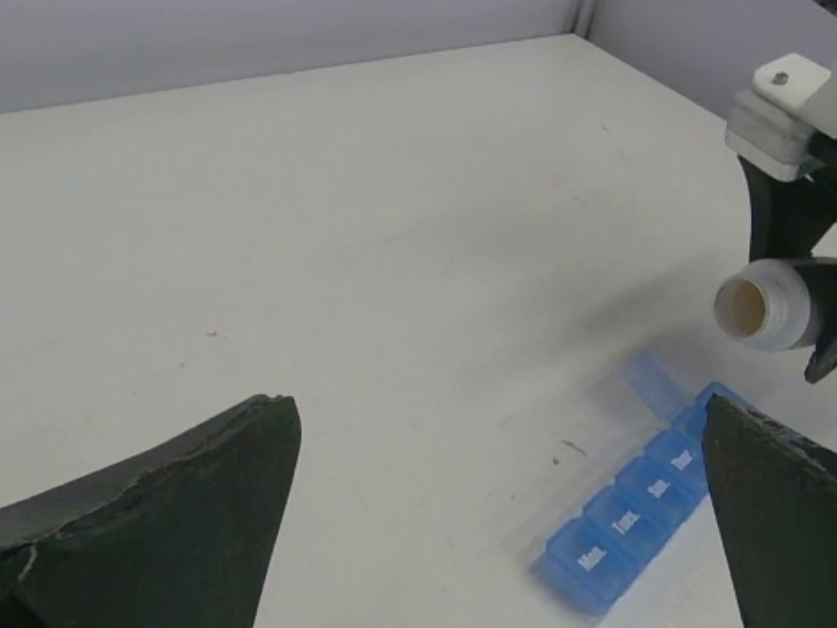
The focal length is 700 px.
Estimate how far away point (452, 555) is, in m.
0.329
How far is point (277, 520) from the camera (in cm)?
14.1
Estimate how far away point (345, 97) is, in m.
0.638
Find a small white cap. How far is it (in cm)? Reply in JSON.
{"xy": [762, 307], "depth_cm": 35.7}
